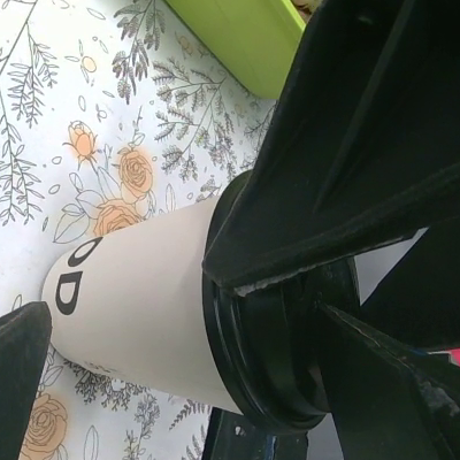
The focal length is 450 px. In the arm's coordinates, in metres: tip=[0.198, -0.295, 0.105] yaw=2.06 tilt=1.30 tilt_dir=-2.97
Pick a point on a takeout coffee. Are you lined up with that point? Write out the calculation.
Takeout coffee: at (137, 313)
Spot straight below the gripper: (181, 314)
Gap right in the picture ≈ -0.007 m
Gap up in the picture ≈ 0.000 m
Picture right, in the arm's axes = (cos(yaw), sin(yaw)) = (cos(2.06), sin(2.06)) = (-0.470, 0.883)
Picture up, in the arm's axes = (-sin(yaw), cos(yaw)) = (-0.883, -0.470)
Move = gap right · picture right + gap up · picture up = -0.007 · (-0.470, 0.883) + 0.000 · (-0.883, -0.470) = (0.003, -0.006) m
New position = tip + move = (0.198, -0.295) + (0.003, -0.006) = (0.201, -0.301) m
Distance to move = √(0.003² + (-0.006)²) = 0.007 m
Lined up (within 0.02 m)? 0.007 < 0.02, so yes
